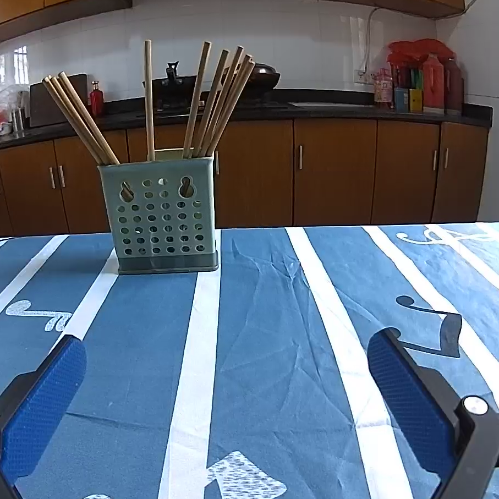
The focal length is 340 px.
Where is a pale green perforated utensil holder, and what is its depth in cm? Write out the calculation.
Pixel: (162, 229)
Opposite edges: (108, 214), (213, 208)
Size in the image = √((213 - 108)² + (214 - 208)²) = 105 px
Real size ≈ 13.0 cm
Depth = focal length · real size / size in the image = 340 · 13.0 / 105 = 42.1 cm
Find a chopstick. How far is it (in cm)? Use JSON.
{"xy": [190, 132], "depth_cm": 35.5}
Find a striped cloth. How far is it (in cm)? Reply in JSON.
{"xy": [226, 448], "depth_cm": 20.4}
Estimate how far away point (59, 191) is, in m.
1.590
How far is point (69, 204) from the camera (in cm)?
162.2
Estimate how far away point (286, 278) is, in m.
0.413
